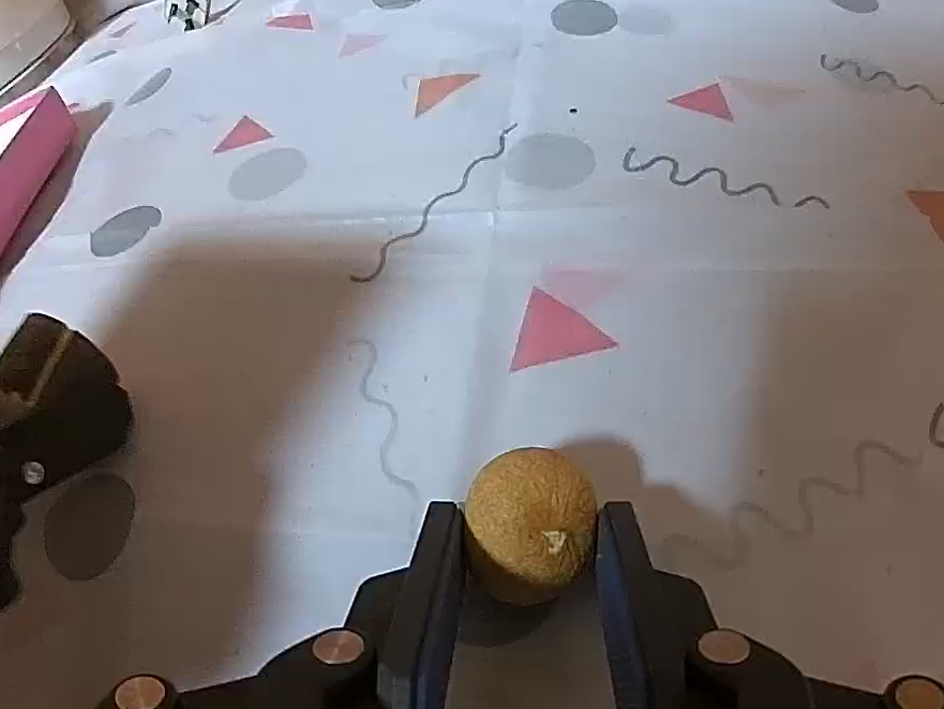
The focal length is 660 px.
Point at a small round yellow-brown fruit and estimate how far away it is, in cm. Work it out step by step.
Position in the image: (527, 503)
Edge pixels: (530, 447), (530, 604)
Apparent size = 604 − 447 = 157 px
Physical size ≈ 2.9 cm
Distance = focal length × physical size / apparent size = 660 × 2.9 / 157 = 12.2 cm
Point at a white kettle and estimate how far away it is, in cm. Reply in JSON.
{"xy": [9, 14], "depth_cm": 32.0}
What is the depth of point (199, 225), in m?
0.209
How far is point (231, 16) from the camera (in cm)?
31.8
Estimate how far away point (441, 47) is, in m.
0.274
